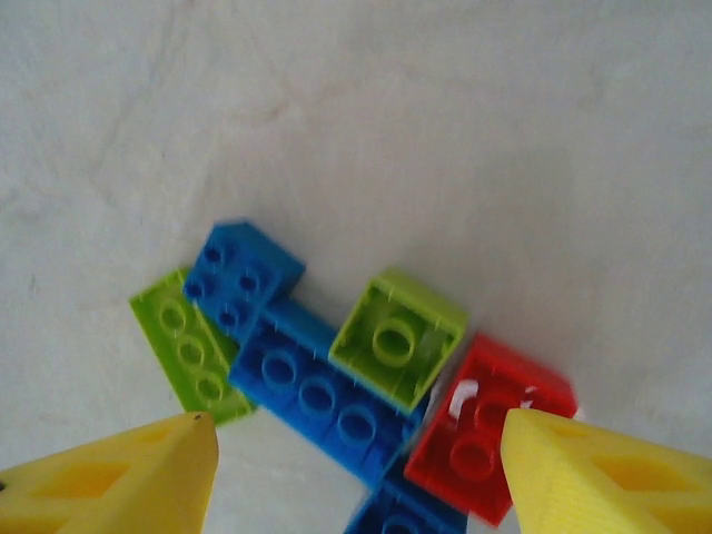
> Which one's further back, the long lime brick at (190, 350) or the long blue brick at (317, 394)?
the long lime brick
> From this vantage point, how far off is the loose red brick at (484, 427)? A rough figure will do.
5 inches
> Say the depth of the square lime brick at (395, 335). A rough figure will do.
6 inches
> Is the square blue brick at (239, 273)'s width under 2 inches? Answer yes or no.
yes
